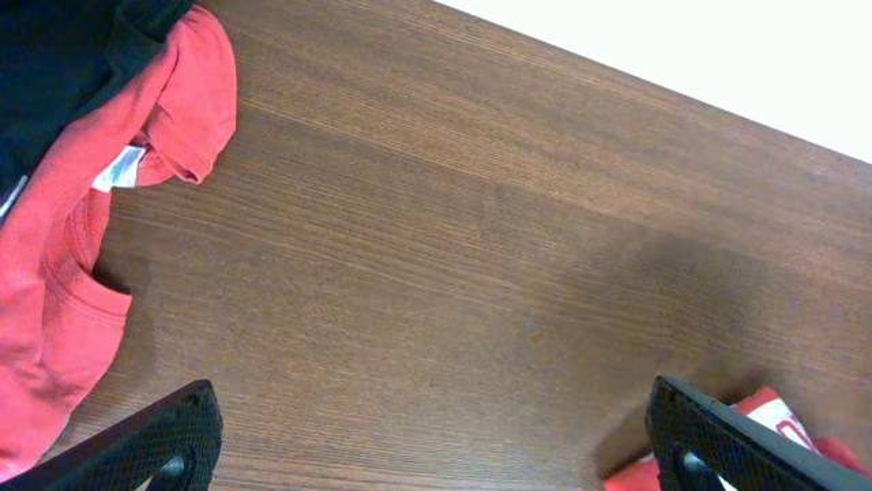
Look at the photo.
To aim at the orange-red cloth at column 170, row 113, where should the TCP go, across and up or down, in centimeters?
18.0 centimetres left / 2.2 centimetres up
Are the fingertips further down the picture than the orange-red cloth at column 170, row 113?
yes
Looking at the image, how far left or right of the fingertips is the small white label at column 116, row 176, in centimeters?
22.2 centimetres left
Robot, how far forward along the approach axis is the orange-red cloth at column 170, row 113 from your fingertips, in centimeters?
23.4 centimetres
